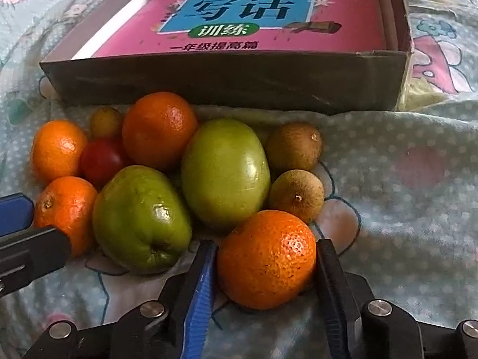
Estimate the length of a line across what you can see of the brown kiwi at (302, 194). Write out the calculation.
Real span ≈ 2.2 cm
Opposite edges: (273, 183), (322, 203)
Span in the image = √((322 − 273)² + (203 − 183)²) = 53 px
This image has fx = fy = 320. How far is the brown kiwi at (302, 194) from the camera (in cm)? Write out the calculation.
Depth = focal length × real span / span in the image = 320 × 2.2 / 53 = 13.3 cm
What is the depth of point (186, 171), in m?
0.132
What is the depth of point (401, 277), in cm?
10.4
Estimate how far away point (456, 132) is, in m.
0.123
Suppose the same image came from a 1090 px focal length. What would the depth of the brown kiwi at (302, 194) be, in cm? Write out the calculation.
Depth = focal length × real span / span in the image = 1090 × 2.2 / 53 = 45.2 cm
